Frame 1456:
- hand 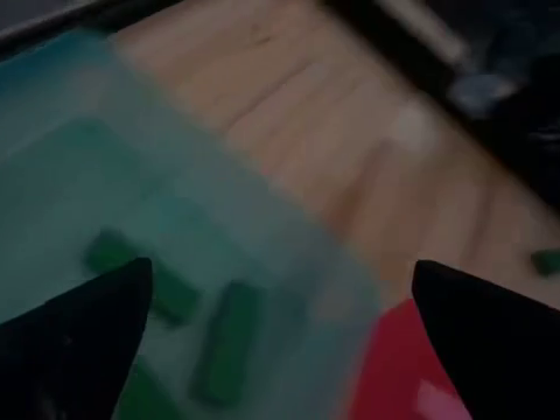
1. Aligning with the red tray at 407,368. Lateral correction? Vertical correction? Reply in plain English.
Needs 11cm to the right and 16cm down to point at the red tray at 407,368.
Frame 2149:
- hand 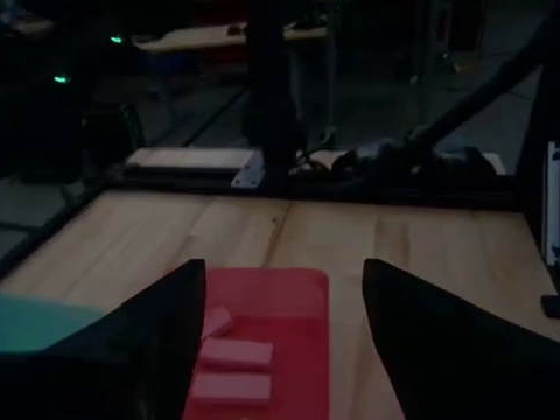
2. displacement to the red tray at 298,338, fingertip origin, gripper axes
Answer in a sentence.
Head 4cm to the right, 21cm down and 24cm forward.
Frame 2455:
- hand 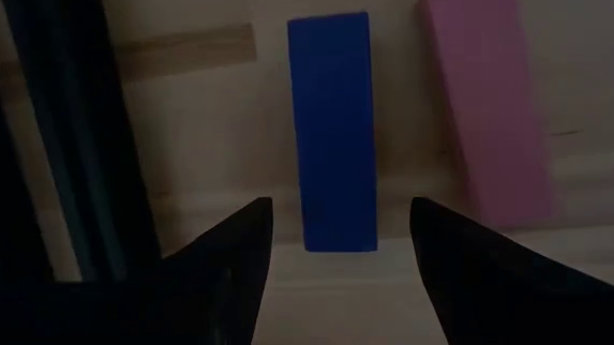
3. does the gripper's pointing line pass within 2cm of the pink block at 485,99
no
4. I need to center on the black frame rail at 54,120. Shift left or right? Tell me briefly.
Easy: left.
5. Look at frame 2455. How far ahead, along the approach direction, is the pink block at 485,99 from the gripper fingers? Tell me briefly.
Approximately 1cm.
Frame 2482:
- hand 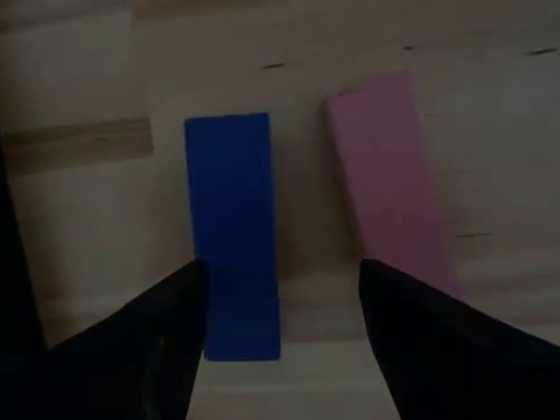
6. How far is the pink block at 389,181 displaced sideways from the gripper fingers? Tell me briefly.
Estimate: 3cm to the right.
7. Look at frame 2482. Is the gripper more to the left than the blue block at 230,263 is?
no
